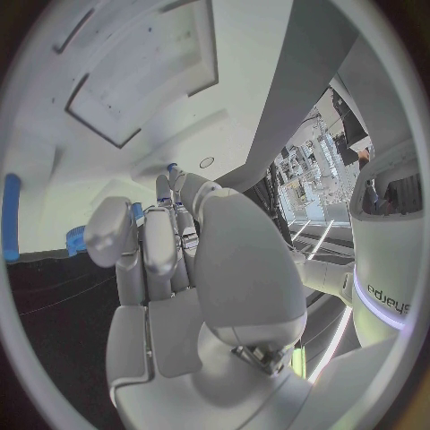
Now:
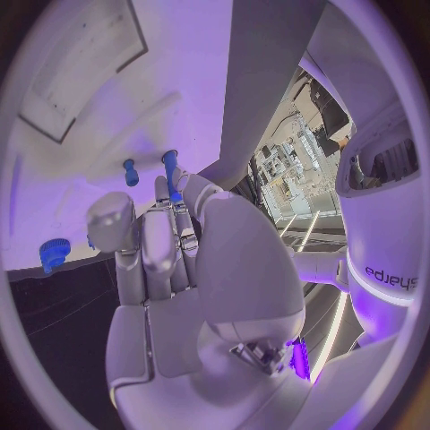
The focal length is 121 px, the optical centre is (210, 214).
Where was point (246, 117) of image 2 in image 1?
[275, 130]
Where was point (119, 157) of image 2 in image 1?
[164, 160]
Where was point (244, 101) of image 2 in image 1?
[275, 118]
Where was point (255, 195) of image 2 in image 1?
[272, 198]
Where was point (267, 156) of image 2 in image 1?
[285, 156]
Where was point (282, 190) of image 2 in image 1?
[298, 193]
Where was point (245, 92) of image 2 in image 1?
[278, 111]
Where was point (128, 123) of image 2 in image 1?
[180, 133]
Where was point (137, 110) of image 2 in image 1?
[190, 124]
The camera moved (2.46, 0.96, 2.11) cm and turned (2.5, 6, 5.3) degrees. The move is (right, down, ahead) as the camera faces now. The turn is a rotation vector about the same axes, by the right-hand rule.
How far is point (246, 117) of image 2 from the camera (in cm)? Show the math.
Same point in image 1: (275, 130)
Lens distortion: too large to triangulate
Depth ≈ 17.5 cm
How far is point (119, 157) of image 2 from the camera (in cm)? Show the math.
Same point in image 1: (164, 160)
Lens distortion: too large to triangulate
Depth ≈ 9.3 cm
